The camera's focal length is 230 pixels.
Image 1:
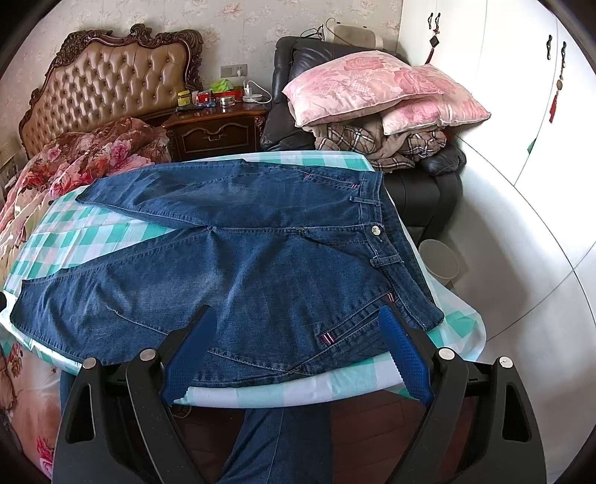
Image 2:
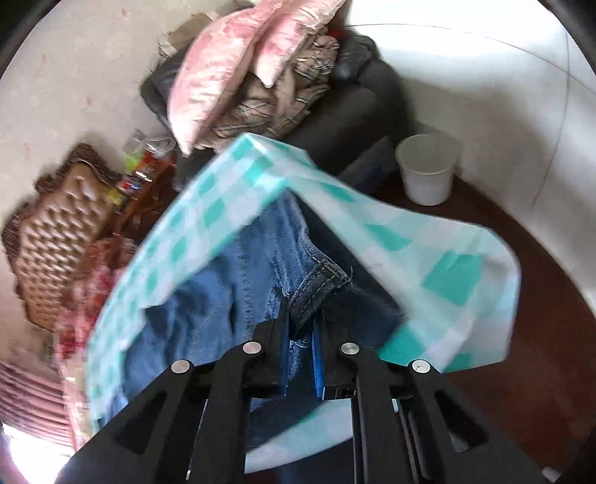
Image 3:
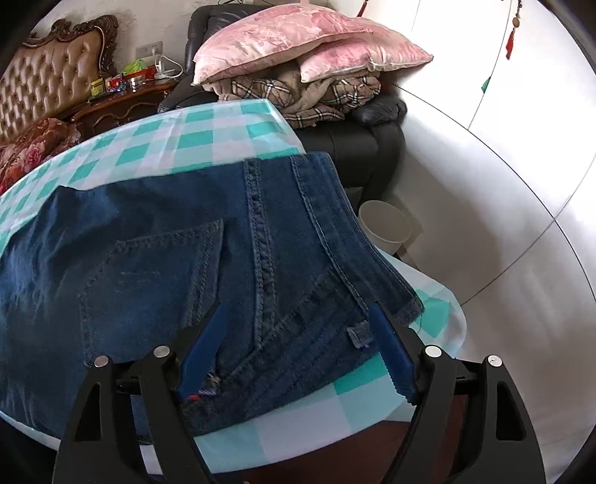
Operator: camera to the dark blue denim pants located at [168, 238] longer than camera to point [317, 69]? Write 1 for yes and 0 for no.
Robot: 0
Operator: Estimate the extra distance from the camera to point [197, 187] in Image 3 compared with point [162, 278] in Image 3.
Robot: about 0.050 metres
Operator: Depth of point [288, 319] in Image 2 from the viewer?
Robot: about 0.108 metres
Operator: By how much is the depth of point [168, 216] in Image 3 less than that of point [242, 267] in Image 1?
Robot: 0.154 metres
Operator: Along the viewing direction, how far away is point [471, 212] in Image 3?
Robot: about 0.608 metres
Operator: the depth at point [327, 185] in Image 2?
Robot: about 0.349 metres
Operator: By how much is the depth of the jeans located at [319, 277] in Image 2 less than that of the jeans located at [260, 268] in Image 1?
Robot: 0.207 metres
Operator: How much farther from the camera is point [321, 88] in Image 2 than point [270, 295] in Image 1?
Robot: 0.348 metres
